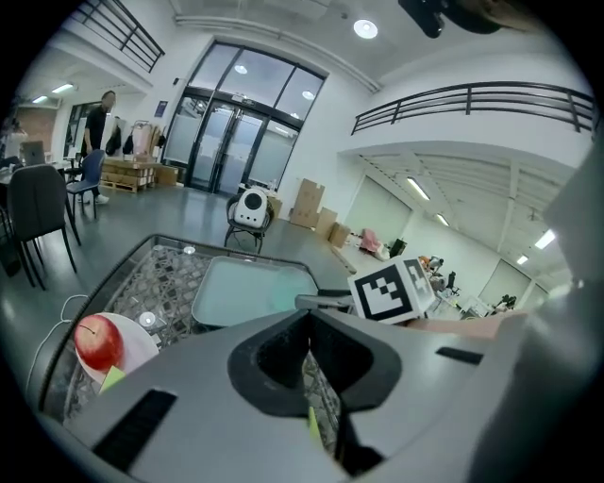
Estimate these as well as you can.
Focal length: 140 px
checking depth order, the spot at pixel x=256, y=197 or the spot at pixel x=371, y=232 nearer the camera?
1: the spot at pixel x=256, y=197 2: the spot at pixel x=371, y=232
Answer: 1
how far apart the spot at pixel x=415, y=260 and the spot at pixel x=429, y=184
1: 57.4 ft 2: 14.6 ft 3: 29.0 ft
Answer: 2
What's the spatial distance between the spot at pixel x=371, y=232 and the spot at pixel x=256, y=197?
1: 8.3 ft 2: 15.8 ft 3: 56.6 ft 4: 29.9 ft
Answer: 2
Please tell me the depth of the spot at pixel x=345, y=232 as seen from the camera.
1: 6.6 ft 2: 14.1 ft
Answer: 2
